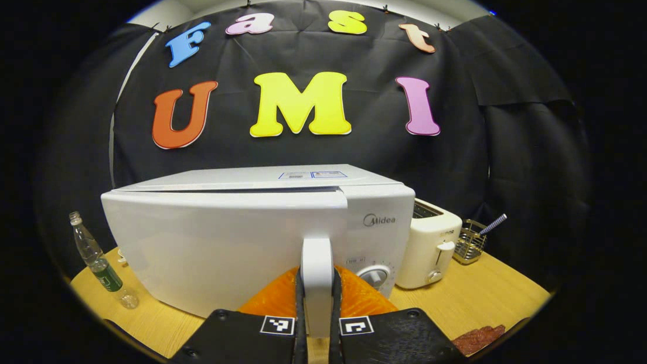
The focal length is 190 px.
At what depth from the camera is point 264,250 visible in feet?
0.43

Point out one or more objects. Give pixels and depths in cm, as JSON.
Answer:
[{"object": "microwave oven", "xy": [253, 238], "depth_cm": 13.0}]

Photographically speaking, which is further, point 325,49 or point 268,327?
point 325,49

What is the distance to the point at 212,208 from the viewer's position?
0.407 feet

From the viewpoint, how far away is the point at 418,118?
24.21 inches

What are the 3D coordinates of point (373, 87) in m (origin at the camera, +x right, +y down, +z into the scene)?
(0.187, -0.409, 0.607)

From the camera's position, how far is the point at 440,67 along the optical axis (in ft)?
1.85

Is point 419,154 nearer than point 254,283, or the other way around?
point 254,283

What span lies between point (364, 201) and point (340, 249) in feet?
0.15

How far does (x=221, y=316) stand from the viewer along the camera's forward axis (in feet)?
0.19

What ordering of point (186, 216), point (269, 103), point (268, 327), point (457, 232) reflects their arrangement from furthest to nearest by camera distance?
1. point (269, 103)
2. point (457, 232)
3. point (186, 216)
4. point (268, 327)

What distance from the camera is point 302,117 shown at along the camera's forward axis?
59.2 centimetres

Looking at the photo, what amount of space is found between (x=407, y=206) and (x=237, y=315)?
147 millimetres

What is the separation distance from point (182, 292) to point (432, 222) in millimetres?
353

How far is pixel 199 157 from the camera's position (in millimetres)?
534

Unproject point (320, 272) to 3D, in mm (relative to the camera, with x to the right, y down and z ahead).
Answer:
(-2, 66, 106)

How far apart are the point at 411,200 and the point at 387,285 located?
101 millimetres

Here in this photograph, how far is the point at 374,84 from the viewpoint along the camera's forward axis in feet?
1.99
